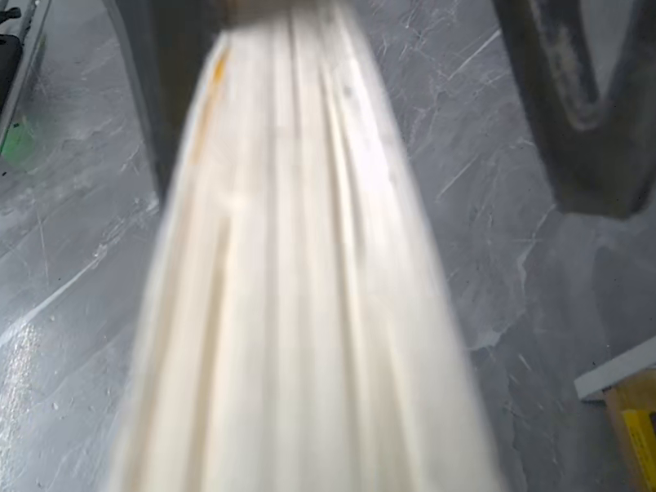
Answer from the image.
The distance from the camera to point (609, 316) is 46.4 cm.
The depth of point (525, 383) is 43.3 cm.
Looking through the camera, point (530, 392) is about 43.1 cm away.
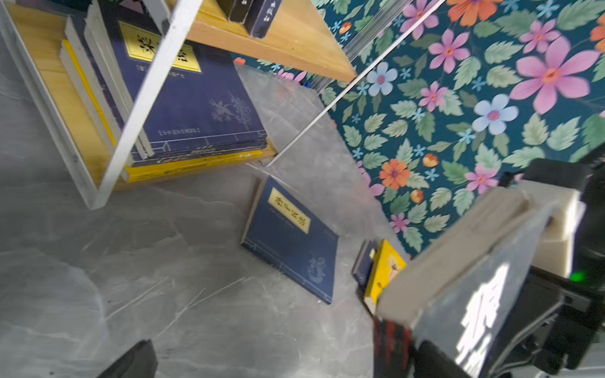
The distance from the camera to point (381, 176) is 86.6 cm.
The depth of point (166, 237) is 28.8 cm.
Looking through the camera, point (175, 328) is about 24.9 cm away.
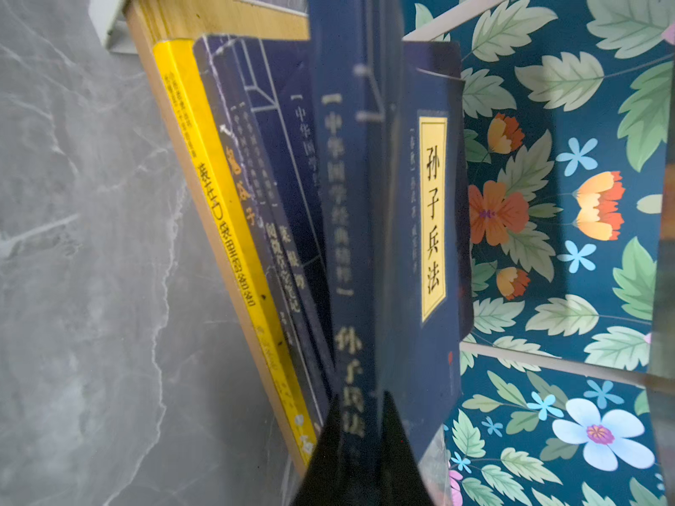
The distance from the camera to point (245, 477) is 18.1 cm.
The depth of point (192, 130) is 10.7 cm.
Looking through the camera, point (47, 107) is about 11.5 cm away.
